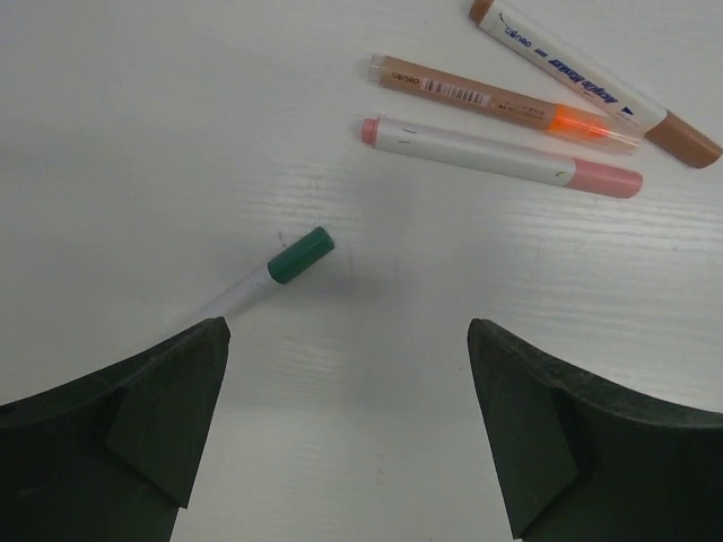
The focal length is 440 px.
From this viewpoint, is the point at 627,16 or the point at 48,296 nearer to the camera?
the point at 627,16

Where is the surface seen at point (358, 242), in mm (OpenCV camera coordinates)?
(-3, -16, 203)

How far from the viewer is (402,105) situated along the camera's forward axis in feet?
0.63

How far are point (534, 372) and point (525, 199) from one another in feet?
0.41

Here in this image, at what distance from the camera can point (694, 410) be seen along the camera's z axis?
7.3 cm

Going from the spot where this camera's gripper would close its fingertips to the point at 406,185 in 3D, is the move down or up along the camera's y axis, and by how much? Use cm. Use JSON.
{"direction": "up", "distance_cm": 5.7}

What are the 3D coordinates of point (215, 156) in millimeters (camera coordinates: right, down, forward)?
(-67, -55, 198)

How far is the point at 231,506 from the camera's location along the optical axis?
8.95 inches

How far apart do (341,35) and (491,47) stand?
0.07 metres

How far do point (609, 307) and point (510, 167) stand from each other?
8.2cm

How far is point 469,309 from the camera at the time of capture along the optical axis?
20.7 centimetres

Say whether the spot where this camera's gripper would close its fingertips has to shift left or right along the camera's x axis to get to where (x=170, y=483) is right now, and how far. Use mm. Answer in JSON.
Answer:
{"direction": "left", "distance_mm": 41}

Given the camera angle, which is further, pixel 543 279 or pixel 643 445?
pixel 543 279

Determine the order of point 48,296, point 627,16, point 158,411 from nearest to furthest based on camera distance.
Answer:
point 158,411 → point 627,16 → point 48,296

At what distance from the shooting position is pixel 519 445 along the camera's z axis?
10.2 centimetres

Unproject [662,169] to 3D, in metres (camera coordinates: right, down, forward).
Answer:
(0.132, -0.048, 0.194)

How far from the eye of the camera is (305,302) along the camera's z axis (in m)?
0.21

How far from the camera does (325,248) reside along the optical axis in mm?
200

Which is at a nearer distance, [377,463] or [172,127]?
[172,127]

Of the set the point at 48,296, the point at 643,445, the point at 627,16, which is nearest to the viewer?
the point at 643,445

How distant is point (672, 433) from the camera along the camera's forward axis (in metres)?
0.05

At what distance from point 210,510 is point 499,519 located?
15.0 centimetres

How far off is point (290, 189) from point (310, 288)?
0.152ft

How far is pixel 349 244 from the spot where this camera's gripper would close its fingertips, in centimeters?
6.2

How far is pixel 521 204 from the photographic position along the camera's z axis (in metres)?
0.20

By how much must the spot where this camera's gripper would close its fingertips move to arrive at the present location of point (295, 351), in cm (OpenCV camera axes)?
(-2.8, 2.0, 6.3)

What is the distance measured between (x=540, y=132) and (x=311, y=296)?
12.6 centimetres
